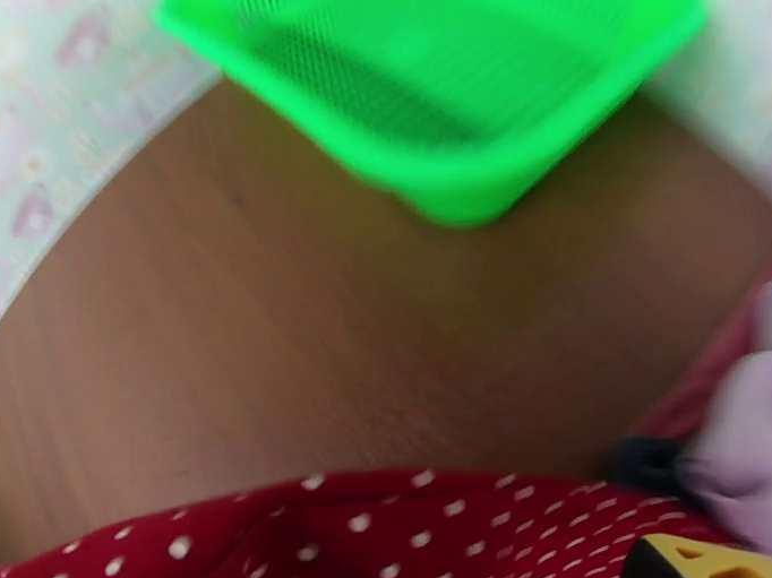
How much lateral travel brings the tool tip in line with the dusty-red garment seen at (715,370)?
Right: 0.147 meters.
How far ahead of the fingertips is the dusty-red garment seen at (715,370), measured along the gripper's pointing direction?
About 0.123 meters.
